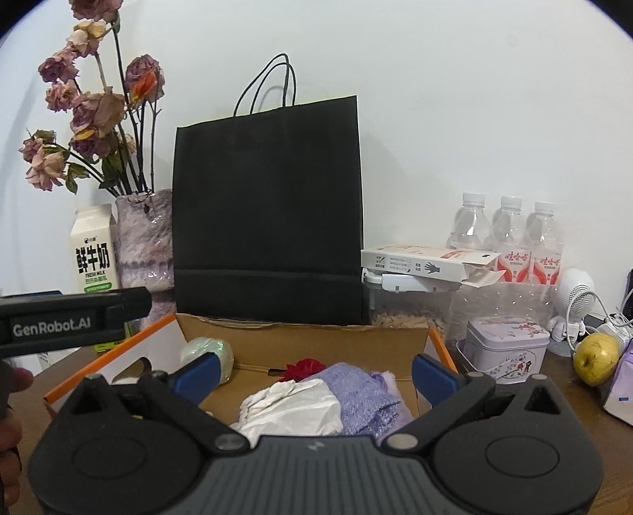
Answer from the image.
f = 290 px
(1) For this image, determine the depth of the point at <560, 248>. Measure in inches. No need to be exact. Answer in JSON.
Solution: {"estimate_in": 13}
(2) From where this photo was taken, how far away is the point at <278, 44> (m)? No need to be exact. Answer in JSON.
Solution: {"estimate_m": 0.36}
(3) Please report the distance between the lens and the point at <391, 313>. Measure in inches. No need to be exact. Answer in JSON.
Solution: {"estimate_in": 14}
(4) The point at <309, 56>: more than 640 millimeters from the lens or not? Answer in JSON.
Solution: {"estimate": false}
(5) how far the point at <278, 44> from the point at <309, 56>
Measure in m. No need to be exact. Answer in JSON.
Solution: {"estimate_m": 0.06}
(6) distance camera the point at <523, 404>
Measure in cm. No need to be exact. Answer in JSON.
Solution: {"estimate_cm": 6}
